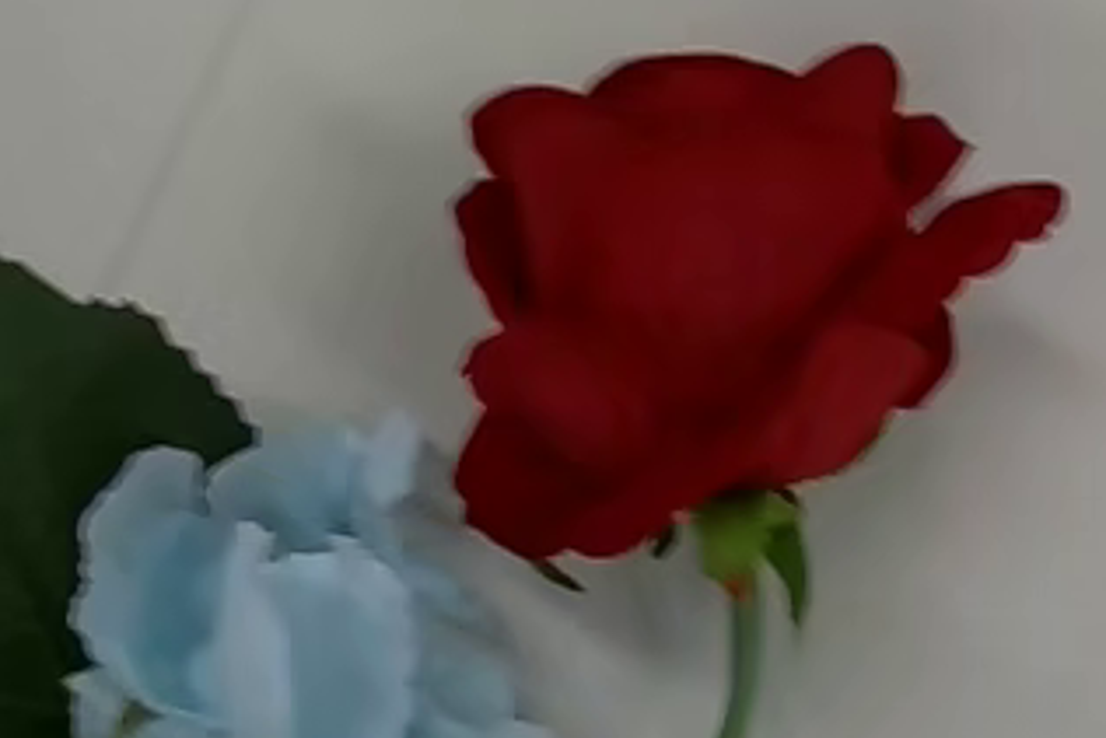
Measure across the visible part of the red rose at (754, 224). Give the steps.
Physical size ≈ 6.1 cm
Edges: (748, 62), (765, 488)
Size in pixels = √((765 − 748)² + (488 − 62)²) = 426 px
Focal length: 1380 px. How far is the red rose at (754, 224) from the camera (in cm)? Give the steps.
Depth = focal length × physical size ÷ size in pixels = 1380 × 6.1 ÷ 426 = 19.8 cm
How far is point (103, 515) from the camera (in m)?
0.19
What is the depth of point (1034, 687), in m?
0.23
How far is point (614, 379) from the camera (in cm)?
18.4
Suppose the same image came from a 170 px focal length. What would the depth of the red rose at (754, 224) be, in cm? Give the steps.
Depth = focal length × physical size ÷ size in pixels = 170 × 6.1 ÷ 426 = 2.4 cm
